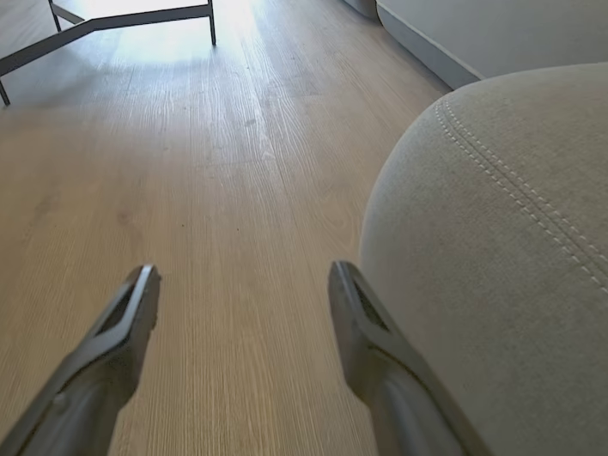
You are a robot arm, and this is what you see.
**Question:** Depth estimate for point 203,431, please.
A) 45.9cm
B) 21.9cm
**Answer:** A

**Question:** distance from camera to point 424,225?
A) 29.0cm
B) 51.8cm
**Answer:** A

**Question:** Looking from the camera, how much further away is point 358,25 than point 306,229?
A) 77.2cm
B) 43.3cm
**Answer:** A

